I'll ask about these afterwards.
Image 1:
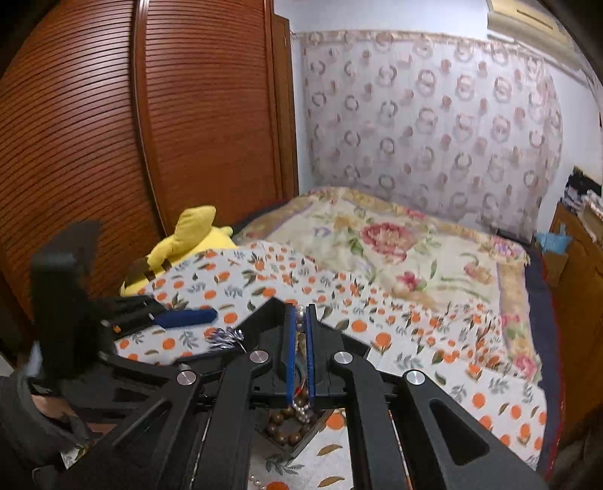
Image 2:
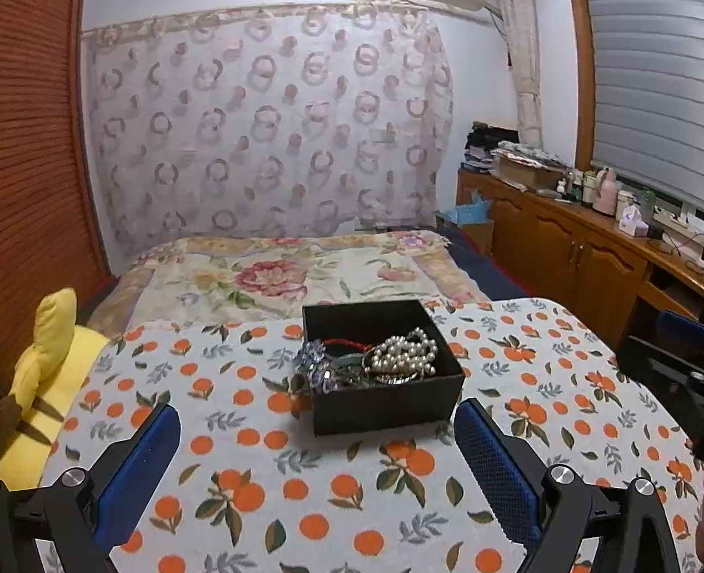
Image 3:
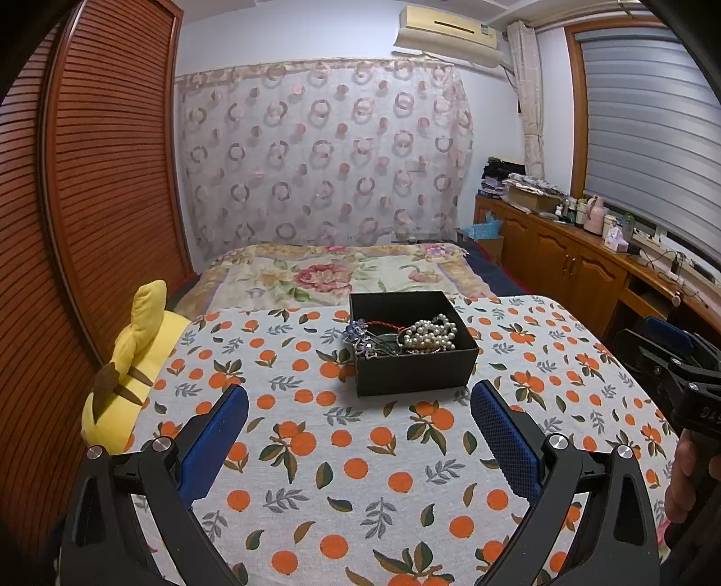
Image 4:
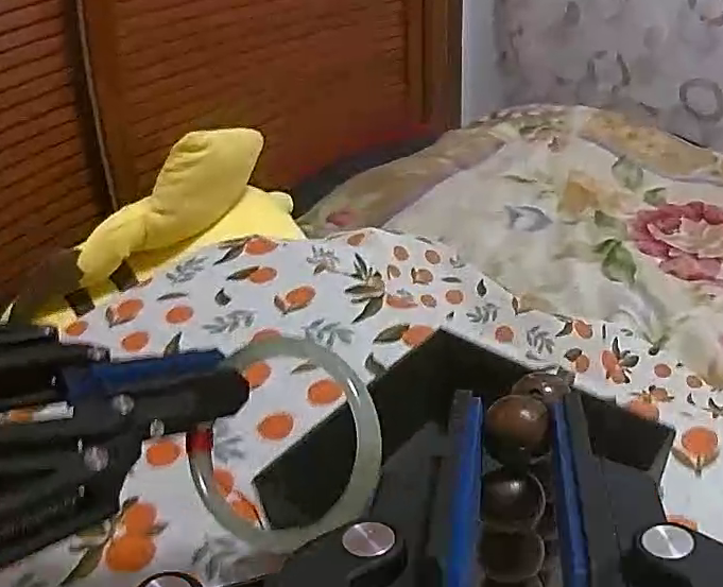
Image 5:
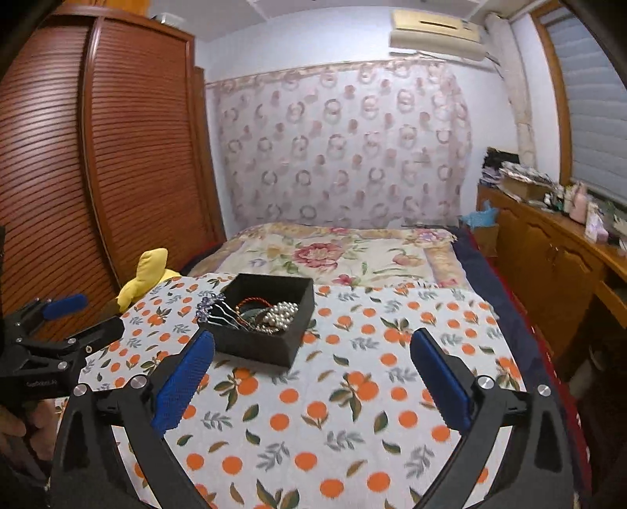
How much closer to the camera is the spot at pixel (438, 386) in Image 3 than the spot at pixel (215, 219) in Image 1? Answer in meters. 0.711
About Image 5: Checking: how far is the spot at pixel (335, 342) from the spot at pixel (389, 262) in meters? 0.859
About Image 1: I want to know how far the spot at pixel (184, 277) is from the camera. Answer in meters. 0.394
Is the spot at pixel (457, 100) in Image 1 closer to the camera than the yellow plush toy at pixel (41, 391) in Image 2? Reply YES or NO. NO.
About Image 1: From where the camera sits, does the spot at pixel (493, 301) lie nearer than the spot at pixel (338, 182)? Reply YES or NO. YES.
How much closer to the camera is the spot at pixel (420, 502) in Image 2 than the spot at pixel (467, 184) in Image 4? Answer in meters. 0.909
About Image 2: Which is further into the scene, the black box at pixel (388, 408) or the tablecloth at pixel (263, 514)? black box
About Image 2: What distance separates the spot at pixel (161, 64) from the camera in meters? 1.497
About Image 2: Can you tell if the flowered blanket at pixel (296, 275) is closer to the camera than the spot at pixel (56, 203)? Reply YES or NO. NO.
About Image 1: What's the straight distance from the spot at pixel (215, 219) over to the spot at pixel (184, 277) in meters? 0.662
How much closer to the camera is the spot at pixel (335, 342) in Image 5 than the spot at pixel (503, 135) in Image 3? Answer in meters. 1.527
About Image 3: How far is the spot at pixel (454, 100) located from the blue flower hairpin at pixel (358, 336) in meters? 2.319
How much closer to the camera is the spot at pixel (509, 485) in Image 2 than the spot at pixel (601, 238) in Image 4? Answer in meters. 0.955
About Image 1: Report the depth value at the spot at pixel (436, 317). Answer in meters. 0.574
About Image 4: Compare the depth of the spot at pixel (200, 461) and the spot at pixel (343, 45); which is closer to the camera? spot at pixel (200, 461)
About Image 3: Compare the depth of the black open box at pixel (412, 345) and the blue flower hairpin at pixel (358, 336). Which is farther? black open box
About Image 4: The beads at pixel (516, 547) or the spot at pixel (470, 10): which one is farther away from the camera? spot at pixel (470, 10)
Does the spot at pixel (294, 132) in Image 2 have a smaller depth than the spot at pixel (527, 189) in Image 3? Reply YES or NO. NO.
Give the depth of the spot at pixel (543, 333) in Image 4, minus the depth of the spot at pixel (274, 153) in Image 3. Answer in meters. -1.061
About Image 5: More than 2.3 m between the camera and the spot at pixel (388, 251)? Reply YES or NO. NO.
